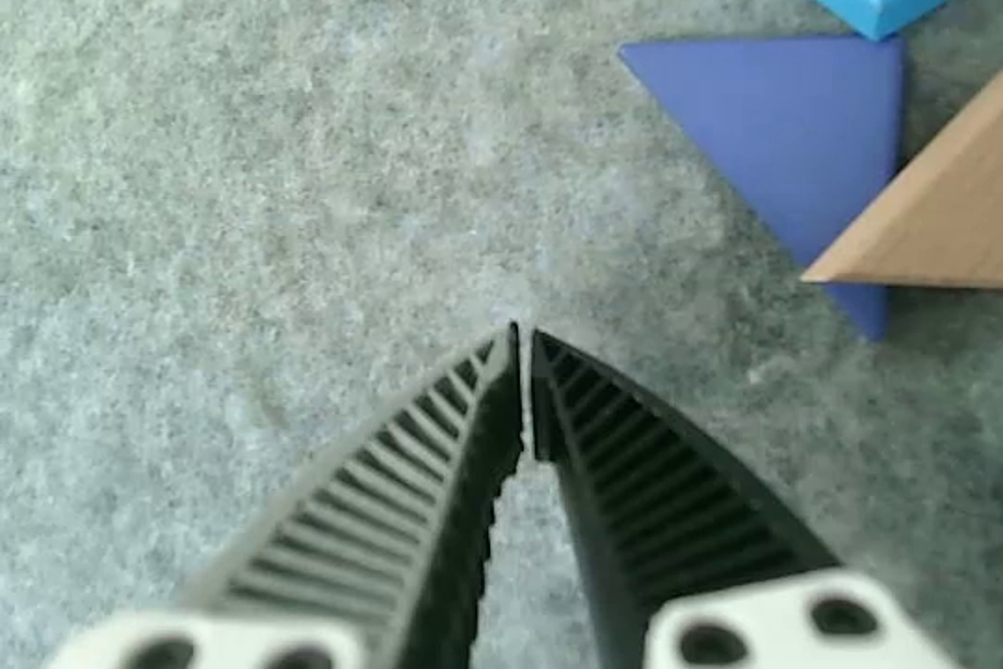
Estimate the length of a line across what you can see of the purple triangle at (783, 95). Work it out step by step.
True span ≈ 2.7 cm
Opposite edges: (711, 159), (850, 37)
Span in the image = √((850 − 711)² + (159 − 37)²) = 185 px
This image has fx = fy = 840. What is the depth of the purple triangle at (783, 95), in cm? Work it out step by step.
Distance from the camera = focal length × true span ÷ span in the image = 840 × 2.7 ÷ 185 = 12.3 cm
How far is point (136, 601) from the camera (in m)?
0.156
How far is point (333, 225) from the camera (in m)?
0.151
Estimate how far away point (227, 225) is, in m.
0.156
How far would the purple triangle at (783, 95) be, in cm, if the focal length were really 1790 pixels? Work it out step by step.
Distance from the camera = focal length × true span ÷ span in the image = 1790 × 2.7 ÷ 185 = 26.1 cm
